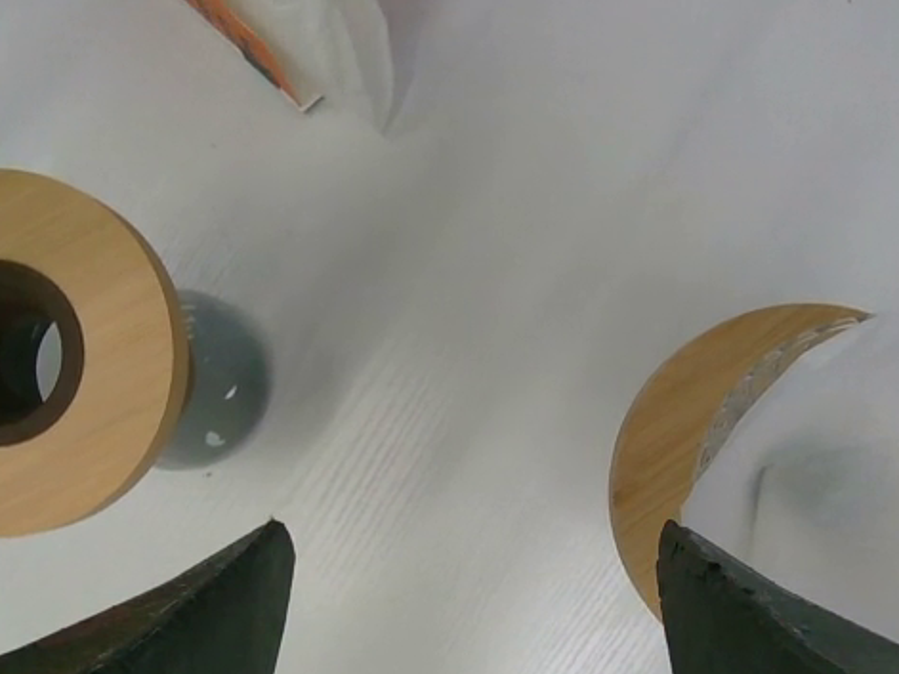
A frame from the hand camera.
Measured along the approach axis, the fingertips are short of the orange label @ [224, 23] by 29.7 cm.
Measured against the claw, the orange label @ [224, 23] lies left.
